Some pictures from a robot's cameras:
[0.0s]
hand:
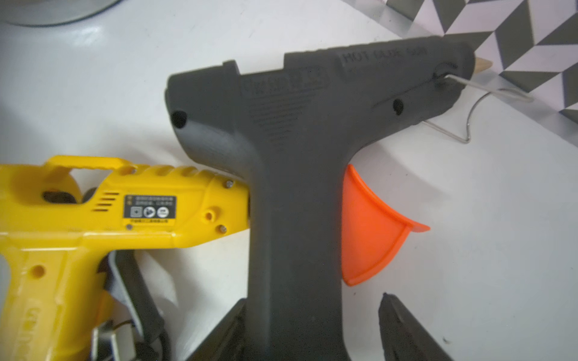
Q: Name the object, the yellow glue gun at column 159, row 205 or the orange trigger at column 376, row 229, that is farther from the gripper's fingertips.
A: the yellow glue gun
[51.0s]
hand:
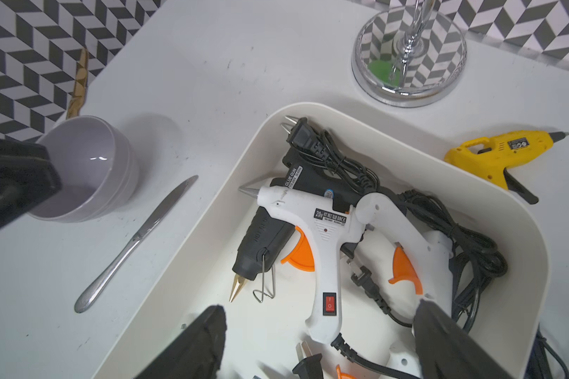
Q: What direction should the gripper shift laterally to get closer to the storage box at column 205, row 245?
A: left
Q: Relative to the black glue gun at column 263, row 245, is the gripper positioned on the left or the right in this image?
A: right
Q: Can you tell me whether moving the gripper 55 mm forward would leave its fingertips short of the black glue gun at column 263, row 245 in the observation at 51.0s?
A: yes
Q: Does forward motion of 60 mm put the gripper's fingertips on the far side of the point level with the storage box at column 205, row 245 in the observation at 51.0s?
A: no
